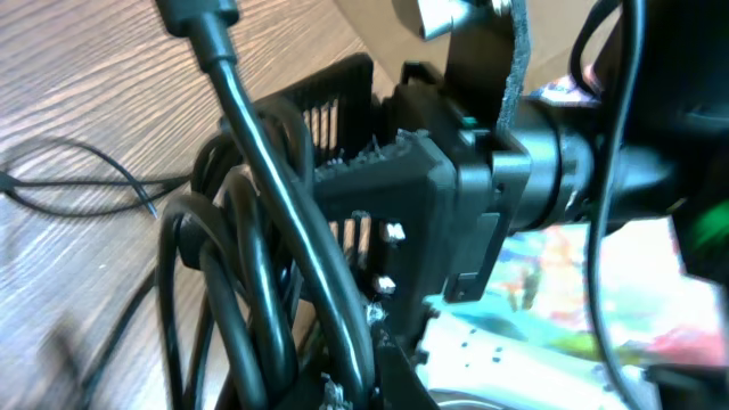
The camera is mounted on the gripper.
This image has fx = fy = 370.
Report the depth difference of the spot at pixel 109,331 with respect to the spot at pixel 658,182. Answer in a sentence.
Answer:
The depth of the spot at pixel 109,331 exceeds that of the spot at pixel 658,182 by 173 mm.
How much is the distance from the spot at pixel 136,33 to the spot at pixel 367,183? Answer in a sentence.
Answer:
The 3D distance between the spot at pixel 136,33 and the spot at pixel 367,183 comes to 451 mm.
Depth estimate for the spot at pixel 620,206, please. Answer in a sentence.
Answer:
The range from the camera to the spot at pixel 620,206 is 153 mm.
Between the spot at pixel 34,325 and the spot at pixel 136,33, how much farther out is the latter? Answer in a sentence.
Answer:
The depth gap between the spot at pixel 34,325 and the farther spot at pixel 136,33 is 124 mm.
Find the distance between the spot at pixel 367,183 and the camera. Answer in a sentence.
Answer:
The spot at pixel 367,183 has a depth from the camera of 99 mm.
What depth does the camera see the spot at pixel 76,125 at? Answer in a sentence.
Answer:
Measured from the camera, the spot at pixel 76,125 is 349 mm away.
